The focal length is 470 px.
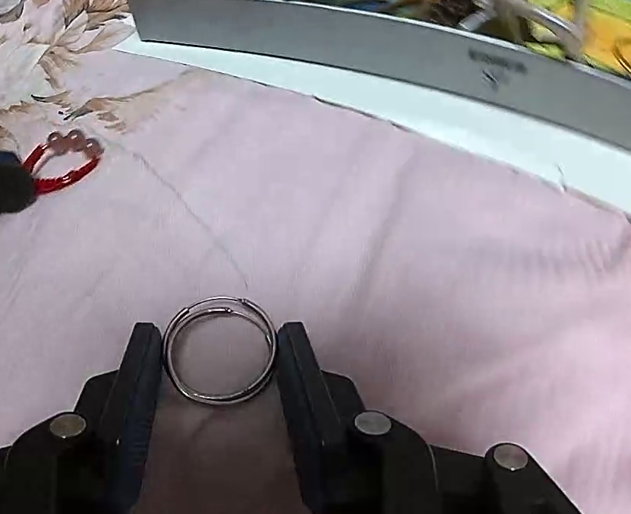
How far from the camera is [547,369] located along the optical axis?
117mm

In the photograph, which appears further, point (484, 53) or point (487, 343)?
point (484, 53)

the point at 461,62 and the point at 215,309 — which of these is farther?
the point at 461,62

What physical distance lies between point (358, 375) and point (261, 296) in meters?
0.036

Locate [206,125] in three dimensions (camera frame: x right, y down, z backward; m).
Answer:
(-0.041, -0.051, -0.173)

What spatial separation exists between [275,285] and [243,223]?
25 millimetres

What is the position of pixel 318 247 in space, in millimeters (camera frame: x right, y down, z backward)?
(1, -3, -141)

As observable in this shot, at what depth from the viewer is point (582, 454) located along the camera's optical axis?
103mm

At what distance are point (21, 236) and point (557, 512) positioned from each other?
17.0cm

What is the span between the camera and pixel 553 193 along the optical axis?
0.504 feet

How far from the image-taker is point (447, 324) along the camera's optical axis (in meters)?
0.126

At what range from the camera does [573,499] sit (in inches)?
3.82

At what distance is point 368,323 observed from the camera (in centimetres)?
12.7

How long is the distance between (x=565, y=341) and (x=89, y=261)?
14.7cm

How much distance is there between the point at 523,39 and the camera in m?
0.151

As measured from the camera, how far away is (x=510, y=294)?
5.14 inches

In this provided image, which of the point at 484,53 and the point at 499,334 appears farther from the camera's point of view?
the point at 484,53
